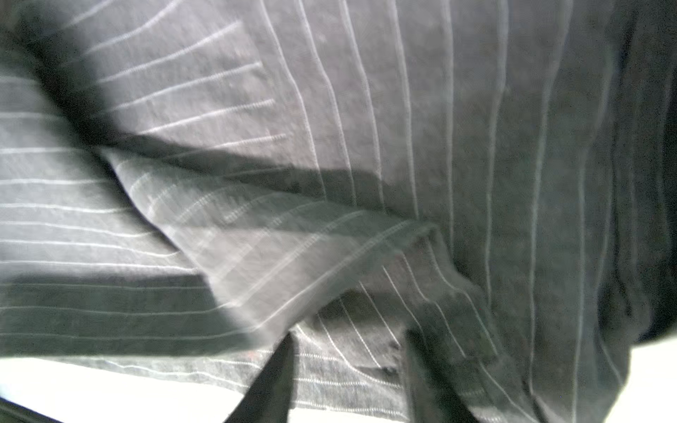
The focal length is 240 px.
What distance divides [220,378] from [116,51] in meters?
0.149

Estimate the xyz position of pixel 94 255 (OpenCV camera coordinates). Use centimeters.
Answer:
(-12.6, 2.2, 12.0)

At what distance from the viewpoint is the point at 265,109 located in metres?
0.082

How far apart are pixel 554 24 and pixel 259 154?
91mm

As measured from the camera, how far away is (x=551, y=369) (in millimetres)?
86

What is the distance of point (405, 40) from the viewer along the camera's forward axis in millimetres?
66

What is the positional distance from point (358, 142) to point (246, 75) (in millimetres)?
43

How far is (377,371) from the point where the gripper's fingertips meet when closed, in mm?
25

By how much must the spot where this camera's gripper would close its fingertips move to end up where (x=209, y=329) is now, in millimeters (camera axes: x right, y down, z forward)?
(-62, 2, 17)

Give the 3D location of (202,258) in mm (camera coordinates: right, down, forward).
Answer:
(-57, 19, 95)

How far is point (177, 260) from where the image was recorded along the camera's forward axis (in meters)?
0.112

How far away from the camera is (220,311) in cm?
11.0

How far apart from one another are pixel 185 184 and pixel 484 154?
0.342 ft

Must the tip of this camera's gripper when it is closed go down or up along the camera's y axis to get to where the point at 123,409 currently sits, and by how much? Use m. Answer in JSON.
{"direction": "down", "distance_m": 0.100}

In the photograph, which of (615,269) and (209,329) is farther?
(209,329)

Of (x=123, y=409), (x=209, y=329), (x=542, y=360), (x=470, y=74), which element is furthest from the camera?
(x=123, y=409)

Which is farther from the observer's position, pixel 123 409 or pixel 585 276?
pixel 123 409

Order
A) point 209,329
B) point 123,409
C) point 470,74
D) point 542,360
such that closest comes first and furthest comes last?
point 470,74 < point 542,360 < point 209,329 < point 123,409

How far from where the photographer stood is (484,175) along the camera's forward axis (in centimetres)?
7.5

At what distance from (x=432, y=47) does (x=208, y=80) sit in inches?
2.90

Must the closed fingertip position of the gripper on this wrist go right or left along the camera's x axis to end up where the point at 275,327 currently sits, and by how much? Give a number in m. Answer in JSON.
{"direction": "left", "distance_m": 0.027}

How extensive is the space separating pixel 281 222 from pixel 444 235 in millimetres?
58

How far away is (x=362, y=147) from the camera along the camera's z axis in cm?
8.1

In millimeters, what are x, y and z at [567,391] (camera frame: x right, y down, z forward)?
(80, 62, 85)

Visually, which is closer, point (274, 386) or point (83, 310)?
point (274, 386)

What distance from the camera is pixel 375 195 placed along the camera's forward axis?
0.085 metres

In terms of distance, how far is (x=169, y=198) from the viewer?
0.294ft
